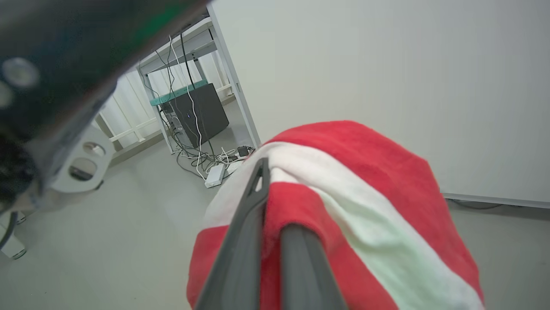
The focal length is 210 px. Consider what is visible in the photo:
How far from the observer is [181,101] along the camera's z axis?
5.700ft

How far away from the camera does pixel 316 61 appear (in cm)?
60.2

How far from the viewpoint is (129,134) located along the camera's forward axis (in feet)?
7.163

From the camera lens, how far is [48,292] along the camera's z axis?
0.840 m

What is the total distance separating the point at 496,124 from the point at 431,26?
268mm

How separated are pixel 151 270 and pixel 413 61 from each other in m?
1.078

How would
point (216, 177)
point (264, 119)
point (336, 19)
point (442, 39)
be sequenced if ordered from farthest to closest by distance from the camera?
point (216, 177), point (264, 119), point (336, 19), point (442, 39)

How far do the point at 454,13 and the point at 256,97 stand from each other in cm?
58.7

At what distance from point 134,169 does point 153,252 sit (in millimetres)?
1317

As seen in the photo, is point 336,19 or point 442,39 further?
point 336,19

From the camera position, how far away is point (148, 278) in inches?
29.93

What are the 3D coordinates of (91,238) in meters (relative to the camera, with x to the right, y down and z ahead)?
(-0.996, 0.466, 1.115)

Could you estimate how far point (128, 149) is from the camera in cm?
217.4

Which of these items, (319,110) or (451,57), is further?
(319,110)

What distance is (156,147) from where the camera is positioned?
7.507 ft

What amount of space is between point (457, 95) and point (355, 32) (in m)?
0.282

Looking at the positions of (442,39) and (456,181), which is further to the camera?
(456,181)

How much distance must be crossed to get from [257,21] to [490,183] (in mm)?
789

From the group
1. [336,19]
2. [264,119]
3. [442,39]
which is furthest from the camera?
[264,119]

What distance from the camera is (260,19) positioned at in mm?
625

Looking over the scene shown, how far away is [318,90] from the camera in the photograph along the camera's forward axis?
644 mm

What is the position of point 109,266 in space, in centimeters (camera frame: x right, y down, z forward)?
(-70.5, 48.7, 87.7)

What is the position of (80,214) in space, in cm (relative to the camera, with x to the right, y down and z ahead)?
(-137.2, 43.0, 144.5)
